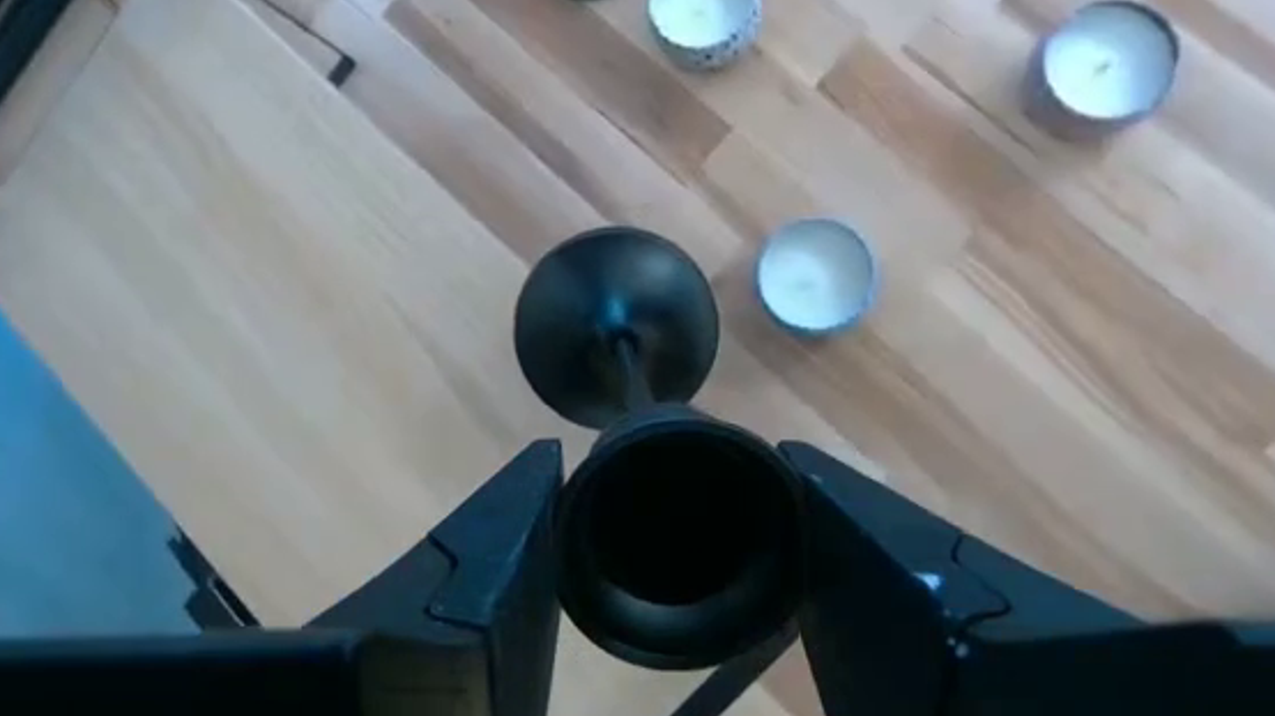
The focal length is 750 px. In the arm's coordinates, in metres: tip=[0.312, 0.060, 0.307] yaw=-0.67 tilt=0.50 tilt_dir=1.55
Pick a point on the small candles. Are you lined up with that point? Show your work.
Small candles: pixel (815, 272)
Where the gripper would land: (683, 465)
Error right in the image ≈ 0.003 m
Error up in the image ≈ 0.064 m
Image right, in the arm's axes = (cos(yaw), sin(yaw)) = (cos(-0.67), sin(-0.67)) = (0.784, -0.621)
Image up, in the arm's axes = (-sin(yaw), cos(yaw)) = (0.621, 0.784)
Move = error right × image right + error up × image up = 0.003 × (0.784, -0.621) + 0.064 × (0.621, 0.784) = (0.042, 0.048) m
Target = tip + move = (0.312, 0.060) + (0.042, 0.048) = (0.354, 0.108) m
Distance to move = √(0.042² + 0.048²) = 0.064 m
Lined up (within 0.02 m)? 0.064 ≥ 0.02, so no
